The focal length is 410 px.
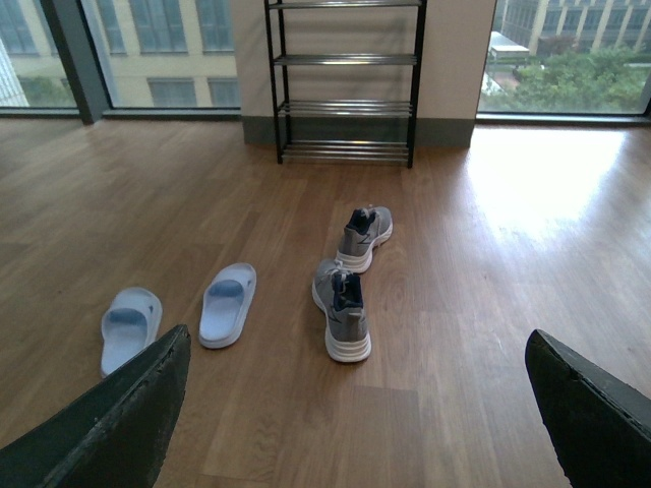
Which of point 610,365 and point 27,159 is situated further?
point 27,159

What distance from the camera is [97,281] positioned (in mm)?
947

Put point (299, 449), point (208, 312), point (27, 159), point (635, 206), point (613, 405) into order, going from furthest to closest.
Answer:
point (27, 159), point (635, 206), point (208, 312), point (299, 449), point (613, 405)

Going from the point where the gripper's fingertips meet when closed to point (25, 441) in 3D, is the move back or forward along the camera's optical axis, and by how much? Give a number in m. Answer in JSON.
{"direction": "back", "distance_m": 0.037}

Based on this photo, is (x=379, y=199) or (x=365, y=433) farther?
(x=379, y=199)

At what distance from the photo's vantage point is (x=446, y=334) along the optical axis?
78.7 cm

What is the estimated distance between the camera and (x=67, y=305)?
2.880ft

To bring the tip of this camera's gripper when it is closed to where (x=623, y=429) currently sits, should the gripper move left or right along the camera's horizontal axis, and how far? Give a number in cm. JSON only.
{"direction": "right", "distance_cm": 4.5}

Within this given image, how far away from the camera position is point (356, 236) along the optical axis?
36.78 inches

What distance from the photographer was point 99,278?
95.4 centimetres

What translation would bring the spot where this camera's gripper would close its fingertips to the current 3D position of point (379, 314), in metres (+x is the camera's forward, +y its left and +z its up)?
(0.737, -0.104, -0.113)

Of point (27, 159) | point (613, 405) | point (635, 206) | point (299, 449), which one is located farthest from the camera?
point (27, 159)

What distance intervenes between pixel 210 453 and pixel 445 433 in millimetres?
356

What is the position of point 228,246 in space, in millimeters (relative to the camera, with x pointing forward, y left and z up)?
(1060, 255, 6)

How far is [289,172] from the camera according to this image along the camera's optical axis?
58.69 inches

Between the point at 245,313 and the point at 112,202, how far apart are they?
75.8cm

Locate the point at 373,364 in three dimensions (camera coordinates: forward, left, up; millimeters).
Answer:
(732, -87, -209)

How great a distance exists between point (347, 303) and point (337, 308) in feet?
0.071

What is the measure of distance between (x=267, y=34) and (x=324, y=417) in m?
1.321

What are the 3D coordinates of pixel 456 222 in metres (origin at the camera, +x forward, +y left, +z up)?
(1.162, -0.374, 0.077)

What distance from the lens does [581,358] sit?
8.4cm

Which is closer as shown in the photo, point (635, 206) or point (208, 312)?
point (208, 312)

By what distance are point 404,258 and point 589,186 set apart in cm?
80.8

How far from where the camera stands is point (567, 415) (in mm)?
84

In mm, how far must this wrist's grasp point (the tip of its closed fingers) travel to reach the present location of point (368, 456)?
571

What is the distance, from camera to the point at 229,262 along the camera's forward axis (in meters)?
1.002

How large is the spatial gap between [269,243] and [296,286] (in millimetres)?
200
